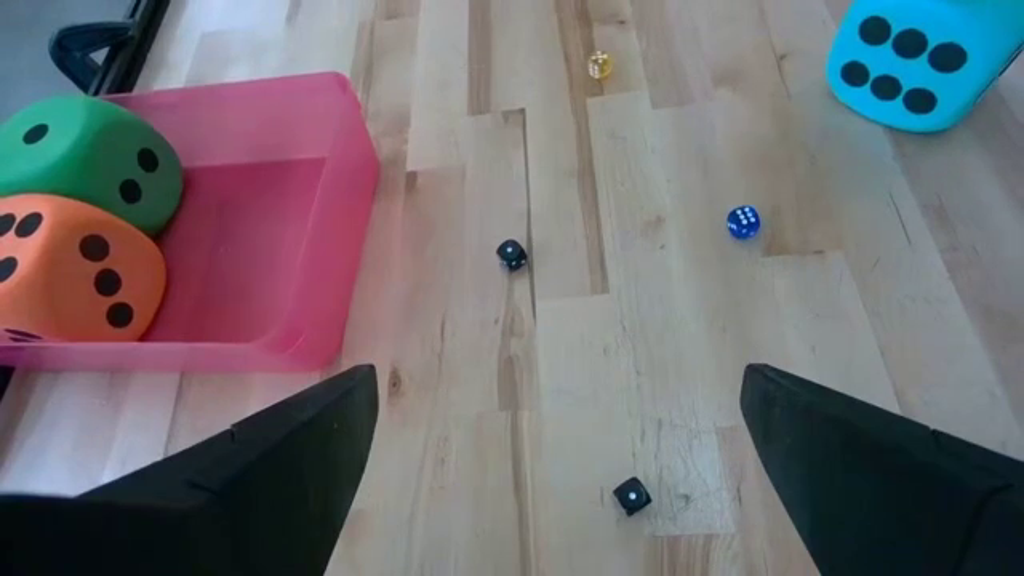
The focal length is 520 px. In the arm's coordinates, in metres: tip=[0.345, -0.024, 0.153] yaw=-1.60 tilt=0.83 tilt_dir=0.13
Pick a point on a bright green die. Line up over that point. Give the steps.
Bright green die: pixel (84, 152)
Where the gripper would land: (596, 483)
Error right in the picture ~ -0.301 m
Error up in the picture ~ 0.191 m
Picture right, in the arm's axes = (cos(yaw), sin(yaw)) = (cos(-1.60), sin(-1.60)) = (-0.029, -1.000)
Picture up, in the arm's axes = (-sin(yaw), cos(yaw)) = (1.000, -0.029)
Move = error right * picture right + error up * picture up = -0.301 * (-0.029, -1.000) + 0.191 * (1.000, -0.029) = (0.200, 0.295) m
New position = tip + move = (0.345, -0.024) + (0.200, 0.295) = (0.545, 0.271) m
Length of the move = sqrt(0.200**2 + 0.295**2) = 0.356 m
Lined up before the move (within 0.02 m)? 0.356 >= 0.02, so no
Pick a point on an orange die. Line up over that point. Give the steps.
Orange die: pixel (84, 269)
Where the gripper would land: (596, 483)
Error right in the picture ~ -0.284 m
Error up in the picture ~ 0.115 m
Picture right, in the arm's axes = (cos(yaw), sin(yaw)) = (cos(-1.60), sin(-1.60)) = (-0.029, -1.000)
Picture up, in the arm's axes = (-sin(yaw), cos(yaw)) = (1.000, -0.029)
Move = error right * picture right + error up * picture up = -0.284 * (-0.029, -1.000) + 0.115 * (1.000, -0.029) = (0.123, 0.281) m
New position = tip + move = (0.345, -0.024) + (0.123, 0.281) = (0.468, 0.257) m
Length of the move = sqrt(0.123**2 + 0.281**2) = 0.307 m
Lined up before the move (within 0.02 m)? 0.307 >= 0.02, so no
